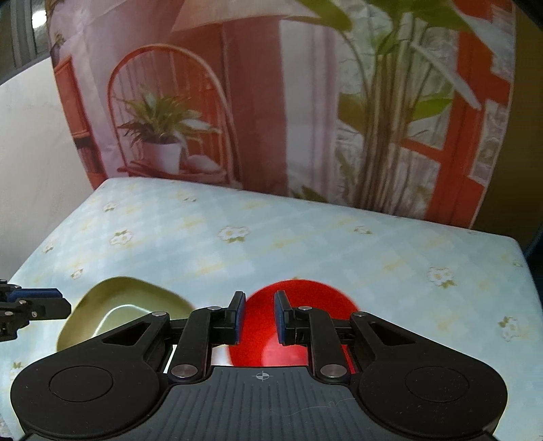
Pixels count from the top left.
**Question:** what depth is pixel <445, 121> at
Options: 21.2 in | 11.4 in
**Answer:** 11.4 in

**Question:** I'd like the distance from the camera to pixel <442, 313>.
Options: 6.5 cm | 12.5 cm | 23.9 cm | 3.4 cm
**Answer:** 23.9 cm

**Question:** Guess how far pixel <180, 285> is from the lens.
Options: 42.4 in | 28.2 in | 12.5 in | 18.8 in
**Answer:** 12.5 in

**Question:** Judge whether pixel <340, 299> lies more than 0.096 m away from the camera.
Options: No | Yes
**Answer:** Yes

